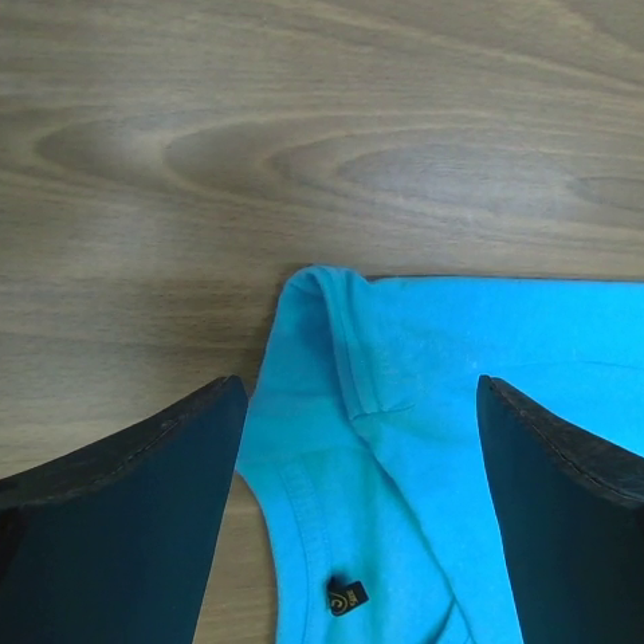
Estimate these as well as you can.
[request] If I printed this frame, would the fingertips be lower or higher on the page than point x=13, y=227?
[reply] lower
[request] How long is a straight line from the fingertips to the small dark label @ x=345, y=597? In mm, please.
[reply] 116 millimeters
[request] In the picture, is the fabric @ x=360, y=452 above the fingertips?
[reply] no
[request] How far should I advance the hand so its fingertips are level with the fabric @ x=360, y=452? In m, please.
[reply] 0.01 meters
